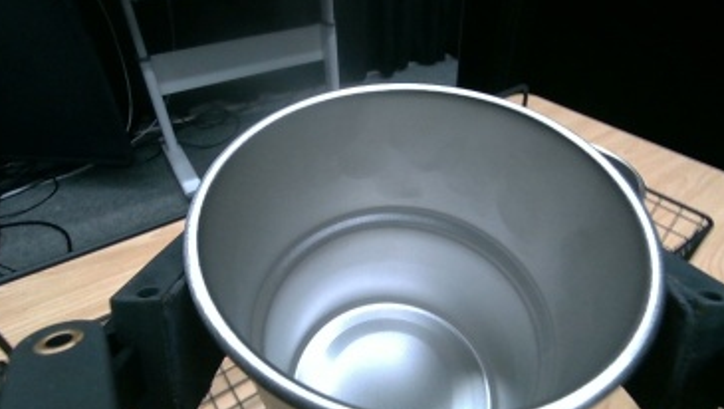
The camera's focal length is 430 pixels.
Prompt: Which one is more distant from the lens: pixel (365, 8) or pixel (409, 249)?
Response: pixel (365, 8)

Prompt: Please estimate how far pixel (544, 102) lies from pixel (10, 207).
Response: 1.72 m

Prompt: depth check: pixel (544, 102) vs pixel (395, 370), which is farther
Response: pixel (544, 102)

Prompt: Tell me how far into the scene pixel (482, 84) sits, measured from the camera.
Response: 1.50 m

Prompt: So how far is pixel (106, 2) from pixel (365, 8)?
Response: 1.19 m

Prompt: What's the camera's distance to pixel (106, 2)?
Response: 1.54 m

